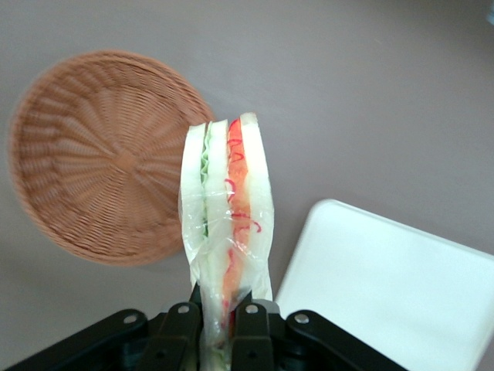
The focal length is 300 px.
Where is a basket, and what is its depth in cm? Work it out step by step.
Pixel: (100, 127)
Opposite edges: (79, 256), (129, 52)
Span in pixels = √((129 − 79)² + (256 − 52)²) = 210 px
Physical span ≈ 28.9 cm
Depth = focal length × physical span ÷ span in pixels = 300 × 28.9 ÷ 210 = 41.3 cm
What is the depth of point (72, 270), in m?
0.481
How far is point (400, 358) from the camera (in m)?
0.522
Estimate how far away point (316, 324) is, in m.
0.105
